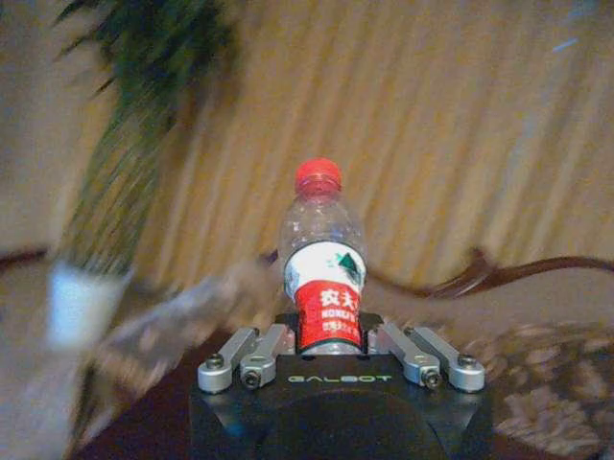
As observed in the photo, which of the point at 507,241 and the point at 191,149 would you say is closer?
the point at 507,241

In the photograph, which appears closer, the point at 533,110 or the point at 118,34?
the point at 118,34

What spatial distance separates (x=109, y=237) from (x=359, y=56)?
4.387 feet

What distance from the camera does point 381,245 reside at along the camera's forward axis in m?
1.778

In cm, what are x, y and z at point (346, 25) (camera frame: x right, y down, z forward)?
(17.4, -96.3, 172.5)

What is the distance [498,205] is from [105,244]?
5.368 ft

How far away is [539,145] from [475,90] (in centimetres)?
35.3

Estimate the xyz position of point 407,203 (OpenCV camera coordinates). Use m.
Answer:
(0.456, -0.145, 1.750)

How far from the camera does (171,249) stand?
2.053 metres

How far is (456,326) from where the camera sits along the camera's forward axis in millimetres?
1238

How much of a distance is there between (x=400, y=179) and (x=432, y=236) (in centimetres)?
29.8

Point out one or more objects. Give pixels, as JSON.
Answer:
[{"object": "bottle", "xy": [323, 259]}]

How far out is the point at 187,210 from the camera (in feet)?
6.590

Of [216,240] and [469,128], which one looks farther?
[216,240]

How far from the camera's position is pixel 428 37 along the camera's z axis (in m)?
1.642

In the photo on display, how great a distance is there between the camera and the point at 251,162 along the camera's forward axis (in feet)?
6.251

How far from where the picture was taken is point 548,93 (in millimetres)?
1540

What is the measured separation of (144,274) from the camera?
6.784 ft
